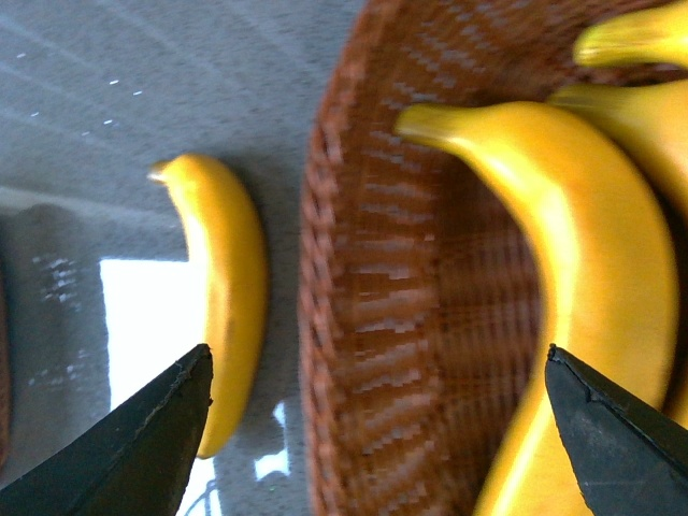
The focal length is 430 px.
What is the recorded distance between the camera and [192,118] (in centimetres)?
29.3

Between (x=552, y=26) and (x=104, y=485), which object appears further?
(x=552, y=26)

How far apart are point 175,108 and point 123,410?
0.906 feet

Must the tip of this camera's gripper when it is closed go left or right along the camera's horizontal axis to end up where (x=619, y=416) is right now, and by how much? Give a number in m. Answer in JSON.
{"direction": "right", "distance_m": 0.042}

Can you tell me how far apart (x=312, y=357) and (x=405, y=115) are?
0.10 m

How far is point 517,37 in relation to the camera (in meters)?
0.17

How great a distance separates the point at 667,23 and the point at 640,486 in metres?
0.14

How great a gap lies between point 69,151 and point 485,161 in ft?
1.17

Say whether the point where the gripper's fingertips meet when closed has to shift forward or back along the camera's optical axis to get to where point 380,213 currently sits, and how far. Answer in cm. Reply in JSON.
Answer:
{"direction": "forward", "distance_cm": 7.7}

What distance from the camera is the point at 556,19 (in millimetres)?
168

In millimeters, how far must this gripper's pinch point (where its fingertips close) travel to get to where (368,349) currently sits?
75

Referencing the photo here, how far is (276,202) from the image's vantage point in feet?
0.85

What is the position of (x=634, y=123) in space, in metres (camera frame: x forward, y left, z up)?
(0.147, -0.101, 0.049)

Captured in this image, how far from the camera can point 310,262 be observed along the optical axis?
17.1 centimetres

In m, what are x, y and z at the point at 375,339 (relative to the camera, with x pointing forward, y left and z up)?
(0.176, -0.013, -0.031)

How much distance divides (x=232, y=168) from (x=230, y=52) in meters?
0.08

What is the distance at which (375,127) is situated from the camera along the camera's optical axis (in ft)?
0.56

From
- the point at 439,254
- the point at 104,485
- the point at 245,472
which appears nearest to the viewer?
the point at 104,485

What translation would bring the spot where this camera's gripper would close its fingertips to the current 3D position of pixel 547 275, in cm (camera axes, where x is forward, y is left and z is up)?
(4.9, -6.4, 1.8)

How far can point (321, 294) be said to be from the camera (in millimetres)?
168

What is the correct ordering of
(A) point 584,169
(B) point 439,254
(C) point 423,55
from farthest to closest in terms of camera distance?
(B) point 439,254, (C) point 423,55, (A) point 584,169

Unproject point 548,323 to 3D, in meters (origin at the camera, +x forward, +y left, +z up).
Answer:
(0.150, -0.072, -0.021)

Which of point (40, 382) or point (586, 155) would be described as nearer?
point (586, 155)

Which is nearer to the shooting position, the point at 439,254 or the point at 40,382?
the point at 439,254

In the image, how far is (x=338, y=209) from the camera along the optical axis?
0.547 feet

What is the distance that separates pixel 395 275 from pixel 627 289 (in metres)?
0.08

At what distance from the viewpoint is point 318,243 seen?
16.9cm
